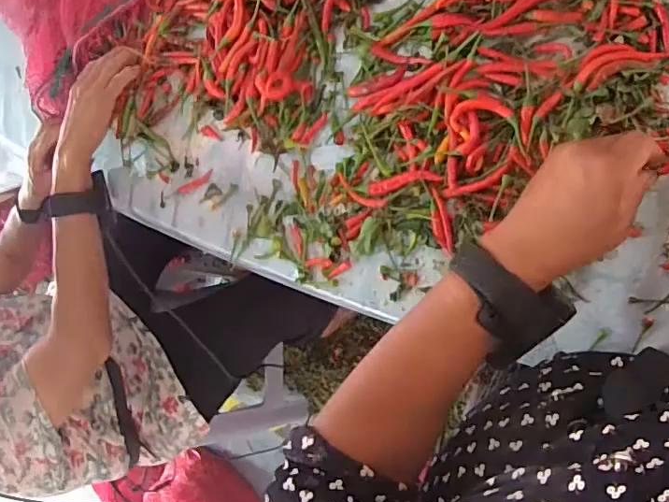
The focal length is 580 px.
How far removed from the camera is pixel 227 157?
1.958 ft

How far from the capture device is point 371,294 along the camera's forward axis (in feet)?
1.720

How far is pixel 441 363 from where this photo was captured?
1.089 ft

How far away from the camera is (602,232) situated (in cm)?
31.9

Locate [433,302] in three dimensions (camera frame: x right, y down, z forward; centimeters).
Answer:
(5.9, 3.1, 34.0)

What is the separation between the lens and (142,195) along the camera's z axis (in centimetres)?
66.0

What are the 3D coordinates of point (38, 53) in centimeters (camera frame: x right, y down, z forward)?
(-47.0, -26.1, 74.5)

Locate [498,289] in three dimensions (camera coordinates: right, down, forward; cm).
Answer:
(9.5, 2.3, 32.6)

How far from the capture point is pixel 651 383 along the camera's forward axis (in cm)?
31.1

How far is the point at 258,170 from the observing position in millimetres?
578

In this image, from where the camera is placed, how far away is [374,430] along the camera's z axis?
32.7 cm

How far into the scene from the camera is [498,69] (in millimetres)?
453
